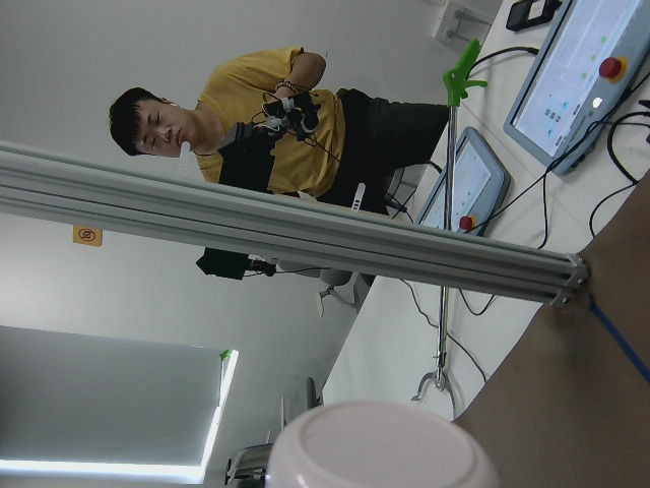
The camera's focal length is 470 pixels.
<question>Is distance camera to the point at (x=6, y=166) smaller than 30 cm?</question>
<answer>no</answer>
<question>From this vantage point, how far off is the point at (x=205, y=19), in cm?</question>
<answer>Somewhere near 211.9 cm.</answer>
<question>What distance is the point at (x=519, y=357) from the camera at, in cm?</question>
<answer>That's 67.8 cm.</answer>
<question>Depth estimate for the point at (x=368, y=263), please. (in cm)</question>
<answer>Roughly 52.3 cm from the viewpoint.</answer>
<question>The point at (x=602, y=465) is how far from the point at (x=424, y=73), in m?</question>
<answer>About 2.158 m.</answer>
